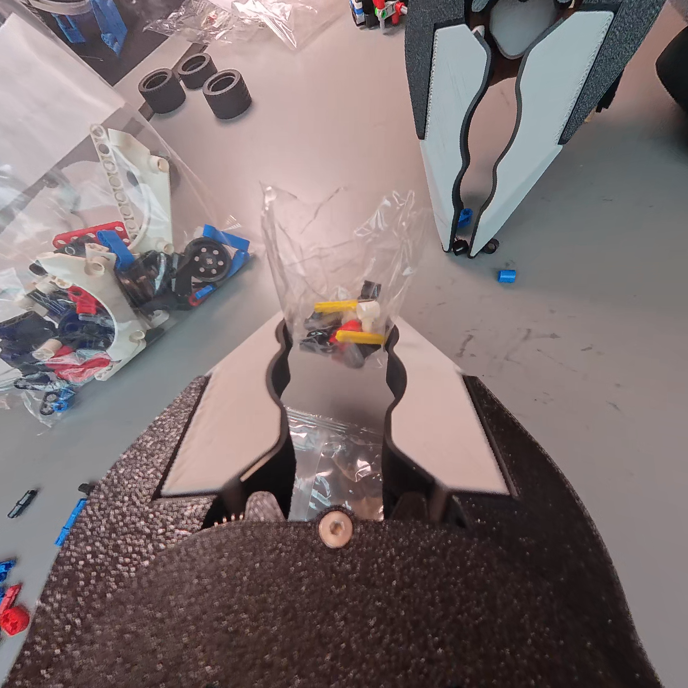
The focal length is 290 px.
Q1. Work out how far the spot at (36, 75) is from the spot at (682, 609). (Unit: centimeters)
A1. The distance of the spot at (36, 75) from the spot at (682, 609) is about 36.3cm.

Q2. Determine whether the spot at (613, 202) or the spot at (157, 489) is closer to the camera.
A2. Of the two, the spot at (613, 202) and the spot at (157, 489), the one nearest the camera is the spot at (157, 489).

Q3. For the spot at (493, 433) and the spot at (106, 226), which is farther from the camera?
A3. Of the spot at (493, 433) and the spot at (106, 226), the more distant from the viewpoint is the spot at (106, 226).

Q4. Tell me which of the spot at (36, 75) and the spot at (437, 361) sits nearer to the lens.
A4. Looking at the spot at (36, 75) and the spot at (437, 361), the camera sits closer to the spot at (437, 361).

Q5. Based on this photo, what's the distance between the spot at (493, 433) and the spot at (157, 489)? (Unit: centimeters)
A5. The spot at (157, 489) lies at a distance from the spot at (493, 433) of about 8.0cm.

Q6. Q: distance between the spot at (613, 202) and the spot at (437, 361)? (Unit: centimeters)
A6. The spot at (613, 202) and the spot at (437, 361) are 18.6cm apart.

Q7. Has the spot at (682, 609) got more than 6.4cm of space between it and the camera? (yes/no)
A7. yes

